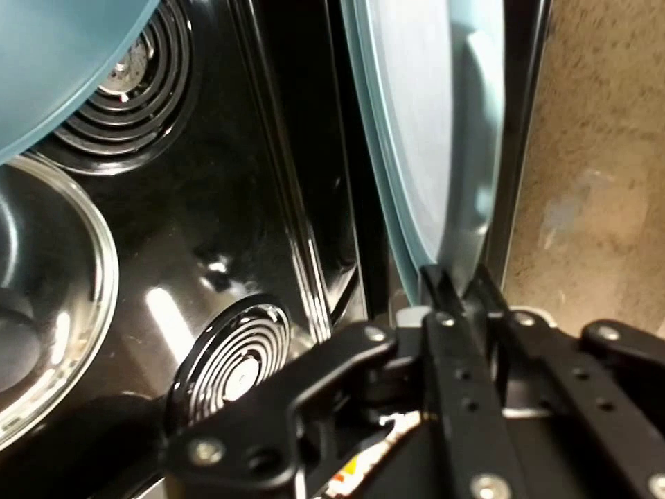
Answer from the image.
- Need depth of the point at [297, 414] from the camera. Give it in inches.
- Close to 3.8 inches.
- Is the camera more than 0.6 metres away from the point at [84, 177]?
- No.
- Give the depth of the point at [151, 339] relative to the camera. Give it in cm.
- Looks like 53.5 centimetres.
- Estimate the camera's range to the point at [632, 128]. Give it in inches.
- 20.2 inches from the camera.
